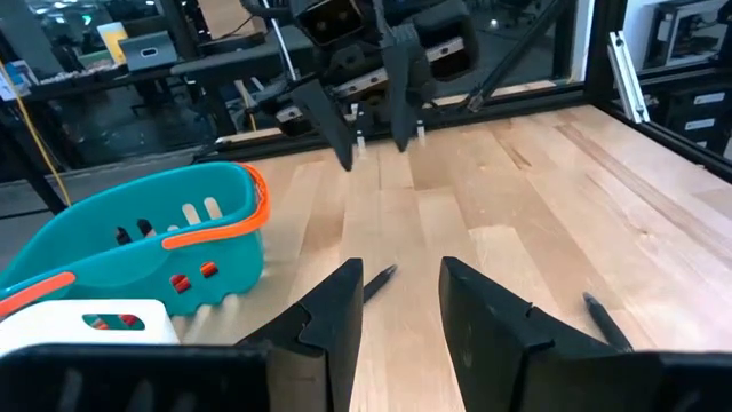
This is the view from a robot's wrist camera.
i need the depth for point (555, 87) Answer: 68.4 cm
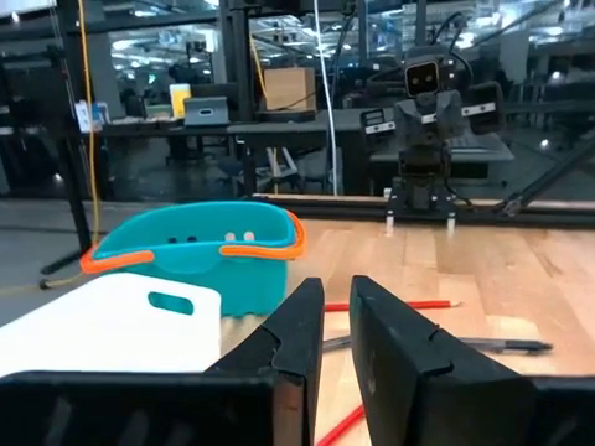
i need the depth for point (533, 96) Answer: 293.4 cm
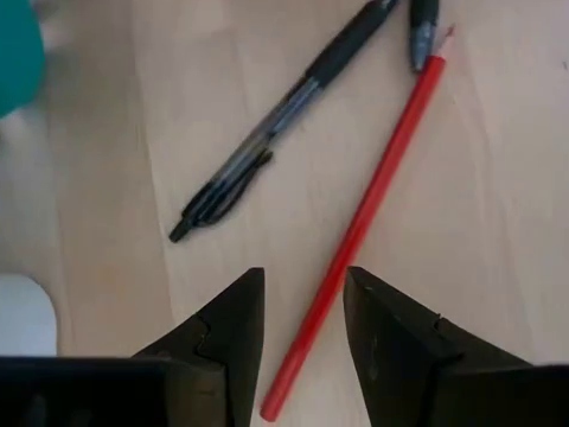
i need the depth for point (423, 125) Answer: 16.0 cm
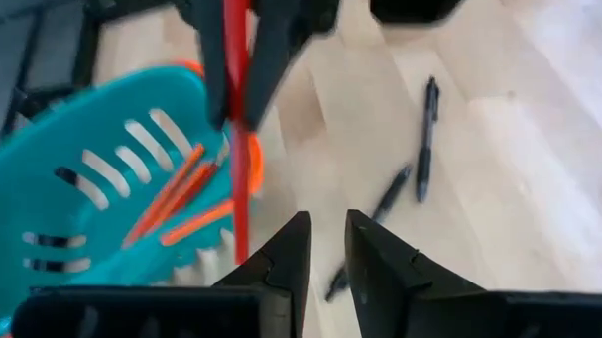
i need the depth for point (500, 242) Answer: 26.0 cm
